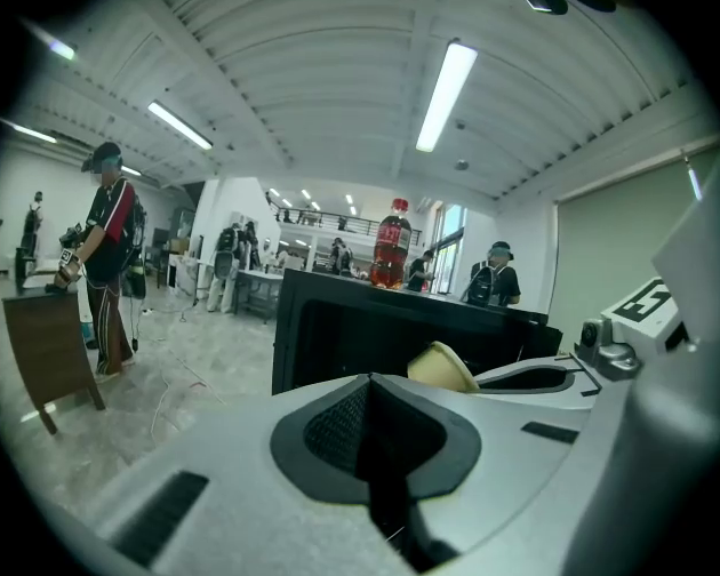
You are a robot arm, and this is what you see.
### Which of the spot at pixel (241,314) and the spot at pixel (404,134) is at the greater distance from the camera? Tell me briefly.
the spot at pixel (241,314)

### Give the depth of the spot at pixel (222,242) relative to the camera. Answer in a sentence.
The depth is 256cm.

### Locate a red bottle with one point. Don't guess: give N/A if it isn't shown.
(390,244)

